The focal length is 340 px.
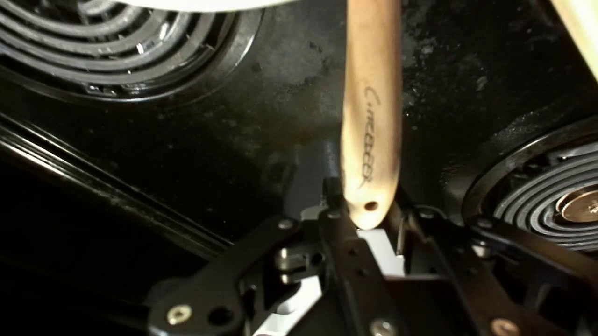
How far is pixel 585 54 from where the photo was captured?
0.546ft

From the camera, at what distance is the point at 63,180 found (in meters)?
0.307

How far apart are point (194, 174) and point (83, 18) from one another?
159 mm

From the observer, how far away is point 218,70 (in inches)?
9.20

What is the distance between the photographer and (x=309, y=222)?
0.133 metres

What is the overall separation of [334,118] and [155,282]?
253 millimetres

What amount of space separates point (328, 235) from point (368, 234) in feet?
0.858

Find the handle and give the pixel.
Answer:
(374, 117)

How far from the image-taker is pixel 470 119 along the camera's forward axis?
266 millimetres

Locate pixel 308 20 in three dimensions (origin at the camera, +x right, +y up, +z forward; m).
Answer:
(0.004, 0.091, 0.210)

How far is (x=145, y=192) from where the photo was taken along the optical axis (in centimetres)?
35.1

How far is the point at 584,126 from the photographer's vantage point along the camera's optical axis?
262mm

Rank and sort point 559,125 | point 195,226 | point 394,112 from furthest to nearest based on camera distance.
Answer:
point 195,226
point 559,125
point 394,112

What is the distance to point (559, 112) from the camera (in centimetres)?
25.7

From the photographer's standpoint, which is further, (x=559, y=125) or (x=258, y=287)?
(x=559, y=125)

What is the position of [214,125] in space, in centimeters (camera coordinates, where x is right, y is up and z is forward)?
(-7.0, 3.5, 27.8)

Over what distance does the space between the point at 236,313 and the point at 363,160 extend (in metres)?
0.079

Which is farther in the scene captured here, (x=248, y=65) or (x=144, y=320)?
(x=144, y=320)
